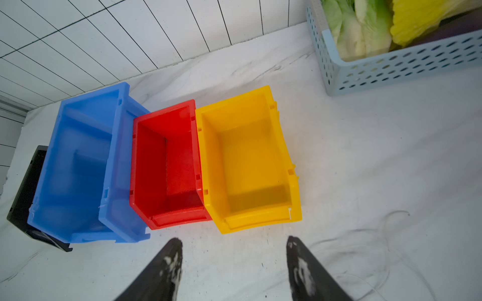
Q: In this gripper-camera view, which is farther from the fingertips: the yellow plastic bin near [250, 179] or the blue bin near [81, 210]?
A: The blue bin
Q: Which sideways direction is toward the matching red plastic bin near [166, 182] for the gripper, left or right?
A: Left
